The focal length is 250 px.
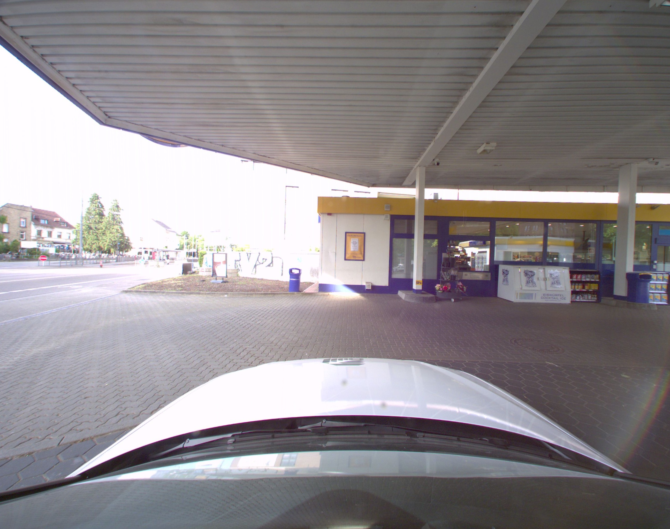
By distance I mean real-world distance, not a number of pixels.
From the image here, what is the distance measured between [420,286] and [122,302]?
10.4 meters

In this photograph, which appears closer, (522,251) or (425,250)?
(425,250)

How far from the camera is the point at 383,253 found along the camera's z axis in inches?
368

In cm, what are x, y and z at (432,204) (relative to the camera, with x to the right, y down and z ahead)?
(339, -212, 917)

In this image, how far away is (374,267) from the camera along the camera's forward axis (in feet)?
30.7

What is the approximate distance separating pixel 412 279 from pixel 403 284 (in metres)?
0.36

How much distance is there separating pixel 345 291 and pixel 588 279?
8.37m

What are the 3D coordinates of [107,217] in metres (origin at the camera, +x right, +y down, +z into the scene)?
(-58.11, -11.33, 62.76)

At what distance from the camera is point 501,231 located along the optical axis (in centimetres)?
1263

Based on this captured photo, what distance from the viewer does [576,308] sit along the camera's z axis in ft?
24.6

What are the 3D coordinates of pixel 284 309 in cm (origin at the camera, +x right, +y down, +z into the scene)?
(-154, 130, 704)

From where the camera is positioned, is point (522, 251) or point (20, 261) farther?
point (20, 261)

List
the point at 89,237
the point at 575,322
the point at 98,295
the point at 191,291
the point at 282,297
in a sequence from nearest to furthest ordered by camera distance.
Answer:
the point at 575,322, the point at 282,297, the point at 191,291, the point at 98,295, the point at 89,237

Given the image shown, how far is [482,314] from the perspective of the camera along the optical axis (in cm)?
655

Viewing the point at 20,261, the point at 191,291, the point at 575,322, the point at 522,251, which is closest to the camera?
the point at 575,322

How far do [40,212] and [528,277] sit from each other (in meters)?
106

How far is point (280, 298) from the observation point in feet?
28.4

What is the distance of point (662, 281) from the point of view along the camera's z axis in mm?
8452

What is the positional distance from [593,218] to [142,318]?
14.7 metres

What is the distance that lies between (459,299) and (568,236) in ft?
35.0

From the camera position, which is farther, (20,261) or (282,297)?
(20,261)

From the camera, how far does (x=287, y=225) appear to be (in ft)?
131

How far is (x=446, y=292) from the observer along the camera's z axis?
8066 millimetres
